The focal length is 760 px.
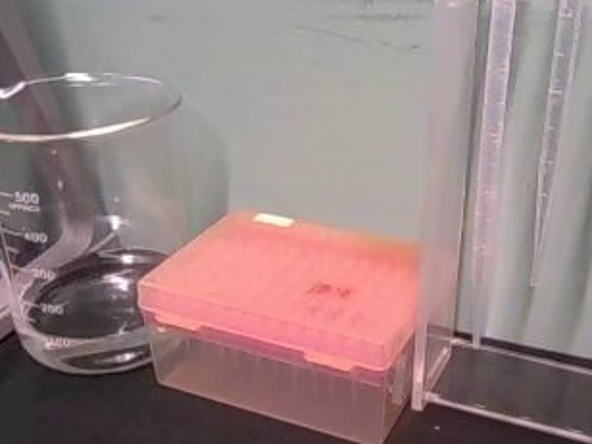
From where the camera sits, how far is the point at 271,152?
387mm

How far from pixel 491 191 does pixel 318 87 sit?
0.094 metres

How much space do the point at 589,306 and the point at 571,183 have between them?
6.2 cm

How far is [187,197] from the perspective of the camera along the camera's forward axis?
0.420 metres

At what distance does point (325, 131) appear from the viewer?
0.369 meters

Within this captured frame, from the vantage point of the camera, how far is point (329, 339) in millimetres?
296

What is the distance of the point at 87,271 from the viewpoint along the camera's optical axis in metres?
0.336

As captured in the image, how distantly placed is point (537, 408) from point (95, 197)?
20.8cm

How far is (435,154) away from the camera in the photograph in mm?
296

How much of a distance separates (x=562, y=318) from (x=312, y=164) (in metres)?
0.143

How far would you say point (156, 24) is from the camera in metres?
0.387

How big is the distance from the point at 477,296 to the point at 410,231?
46 millimetres

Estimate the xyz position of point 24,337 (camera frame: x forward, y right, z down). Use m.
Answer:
(0.364, -0.124, 0.054)

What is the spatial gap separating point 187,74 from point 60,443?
0.185 m

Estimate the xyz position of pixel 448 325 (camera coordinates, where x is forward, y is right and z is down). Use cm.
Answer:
(35.0, 7.3, 4.9)

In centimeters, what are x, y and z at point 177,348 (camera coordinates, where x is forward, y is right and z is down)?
(33.3, -5.0, 5.5)

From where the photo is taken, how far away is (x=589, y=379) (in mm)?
336

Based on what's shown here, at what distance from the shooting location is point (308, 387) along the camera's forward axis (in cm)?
30.8
